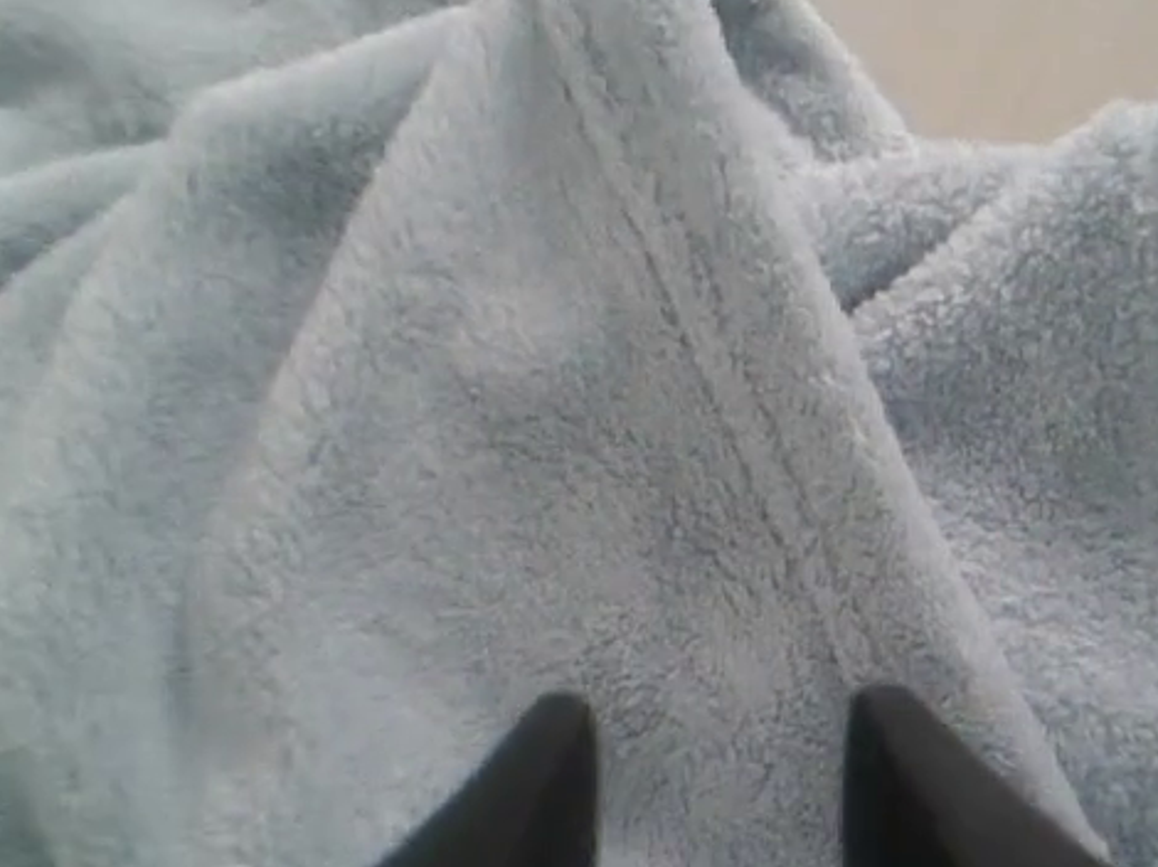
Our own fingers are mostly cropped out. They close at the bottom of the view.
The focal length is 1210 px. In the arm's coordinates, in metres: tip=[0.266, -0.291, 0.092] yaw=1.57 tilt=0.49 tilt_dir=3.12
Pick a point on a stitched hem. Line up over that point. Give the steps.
Stitched hem: at (728, 444)
Spot straight below the gripper: (722, 764)
Error right in the picture: about 0.001 m
Error up in the picture: about 0.054 m
Picture right, in the arm's axes = (cos(yaw), sin(yaw)) = (cos(1.57), sin(1.57)) = (0.001, 1.000)
Picture up, in the arm's axes = (-sin(yaw), cos(yaw)) = (-1.000, 0.001)
Move = error right * picture right + error up * picture up = 0.001 * (0.001, 1.000) + 0.054 * (-1.000, 0.001) = (-0.054, 0.001) m
Target = tip + move = (0.266, -0.291) + (-0.054, 0.001) = (0.212, -0.290) m
Distance to move = sqrt((-0.054)^2 + 0.001^2) = 0.054 m
Lined up before the move (within 0.02 m)? 0.054 >= 0.02, so no
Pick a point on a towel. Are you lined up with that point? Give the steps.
Towel: at (304, 469)
Spot straight below the gripper: (722, 764)
Error right in the picture: about -0.071 m
Error up in the picture: about 0.050 m
Picture right, in the arm's axes = (cos(yaw), sin(yaw)) = (cos(1.57), sin(1.57)) = (0.001, 1.000)
Picture up, in the arm's axes = (-sin(yaw), cos(yaw)) = (-1.000, 0.001)
Move = error right * picture right + error up * picture up = -0.071 * (0.001, 1.000) + 0.050 * (-1.000, 0.001) = (-0.050, -0.071) m
Target = tip + move = (0.266, -0.291) + (-0.050, -0.071) = (0.216, -0.362) m
Distance to move = sqrt((-0.050)^2 + (-0.071)^2) = 0.087 m
Lined up (within 0.02 m)? 0.087 >= 0.02, so no
